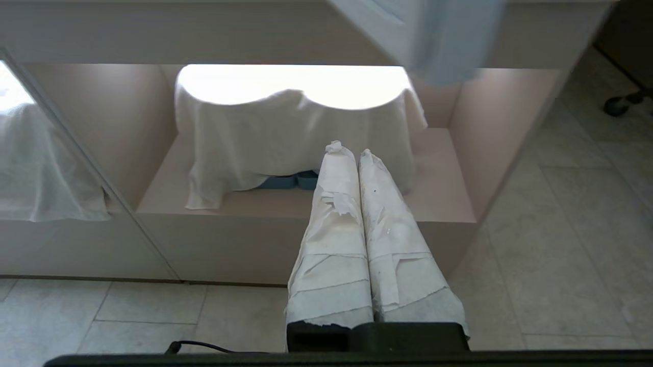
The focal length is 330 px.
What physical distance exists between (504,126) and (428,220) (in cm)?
26.6

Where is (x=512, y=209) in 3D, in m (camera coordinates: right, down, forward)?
(0.719, 0.098, 1.280)

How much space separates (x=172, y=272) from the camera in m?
1.03

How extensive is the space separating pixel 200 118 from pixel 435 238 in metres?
0.62

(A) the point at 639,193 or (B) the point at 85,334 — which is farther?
(A) the point at 639,193

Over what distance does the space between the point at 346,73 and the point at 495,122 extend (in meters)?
0.33

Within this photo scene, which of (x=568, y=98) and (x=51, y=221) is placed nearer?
(x=51, y=221)

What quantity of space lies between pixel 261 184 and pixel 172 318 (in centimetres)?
57.2

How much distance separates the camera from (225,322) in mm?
1019

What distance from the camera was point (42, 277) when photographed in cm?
111.0

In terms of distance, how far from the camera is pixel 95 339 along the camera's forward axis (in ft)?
3.24

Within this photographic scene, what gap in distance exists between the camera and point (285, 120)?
0.70m

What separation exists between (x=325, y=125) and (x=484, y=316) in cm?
81.0

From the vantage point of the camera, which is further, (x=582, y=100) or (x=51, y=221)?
(x=582, y=100)

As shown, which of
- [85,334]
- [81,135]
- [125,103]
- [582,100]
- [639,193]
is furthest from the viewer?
[582,100]

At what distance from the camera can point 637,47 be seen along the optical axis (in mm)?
1865

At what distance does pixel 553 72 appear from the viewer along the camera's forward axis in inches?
19.26

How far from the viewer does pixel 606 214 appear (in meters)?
1.29

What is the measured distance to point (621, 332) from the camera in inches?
39.66

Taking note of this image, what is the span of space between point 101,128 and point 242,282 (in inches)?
24.05

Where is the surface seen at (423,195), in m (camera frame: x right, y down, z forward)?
(0.238, 0.029, 0.825)

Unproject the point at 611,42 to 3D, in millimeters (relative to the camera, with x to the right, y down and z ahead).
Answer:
(1769, -888, 2041)

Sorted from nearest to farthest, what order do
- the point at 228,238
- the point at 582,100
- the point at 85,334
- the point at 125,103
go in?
the point at 125,103 → the point at 228,238 → the point at 85,334 → the point at 582,100
